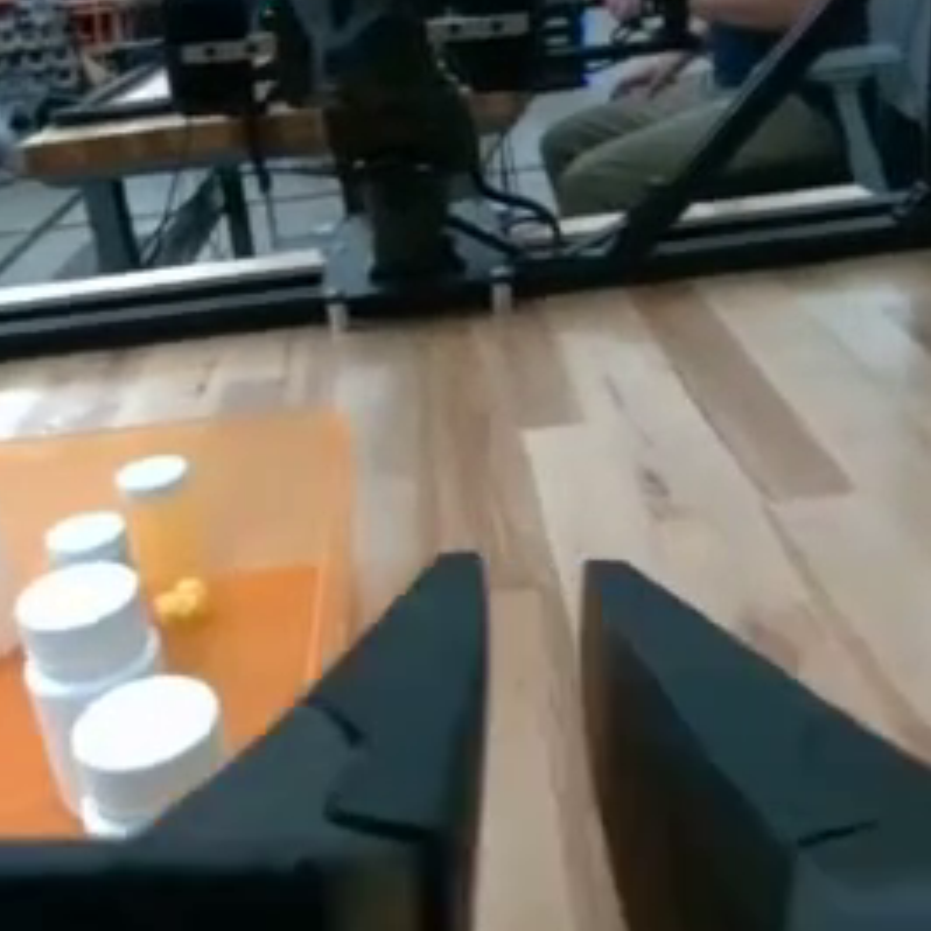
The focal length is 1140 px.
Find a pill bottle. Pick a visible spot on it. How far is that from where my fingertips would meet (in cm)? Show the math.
Where the fingertips would meet: at (548, 622), depth ≈ 11.0 cm
Pill bottle: at (148, 729), depth ≈ 27.3 cm
Forward = object depth − fingertip depth = 27.3 − 11.0 = 16.3 cm
Right of the fingertips ≈ -8.1 cm
Down from the fingertips ≈ 5.5 cm
Total distance = √(forward² + right² + down²) = √(16.3² + (-8.1)² + 5.5²) = 19.0 cm
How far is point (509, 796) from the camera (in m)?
0.338
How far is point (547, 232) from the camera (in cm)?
79.3
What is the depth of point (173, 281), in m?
0.822
